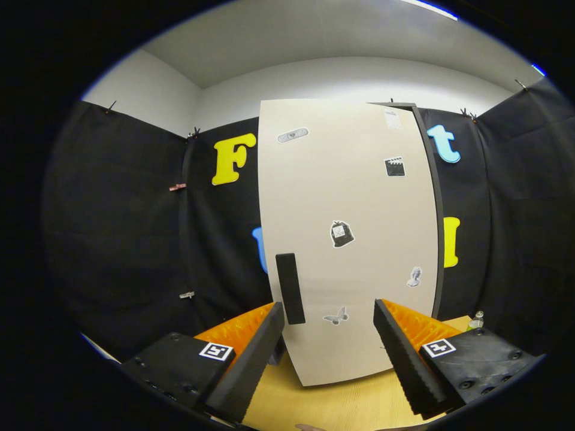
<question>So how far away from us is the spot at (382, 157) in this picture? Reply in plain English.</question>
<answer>The depth is 30.6 centimeters.</answer>
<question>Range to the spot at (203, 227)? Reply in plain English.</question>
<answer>About 95.1 centimeters.</answer>
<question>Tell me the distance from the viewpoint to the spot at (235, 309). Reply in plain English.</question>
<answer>Around 89.8 centimeters.</answer>
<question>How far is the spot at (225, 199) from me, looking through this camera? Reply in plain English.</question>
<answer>I'd say 94.9 centimeters.</answer>
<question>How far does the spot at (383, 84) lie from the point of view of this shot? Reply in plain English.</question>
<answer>Maybe 78.9 centimeters.</answer>
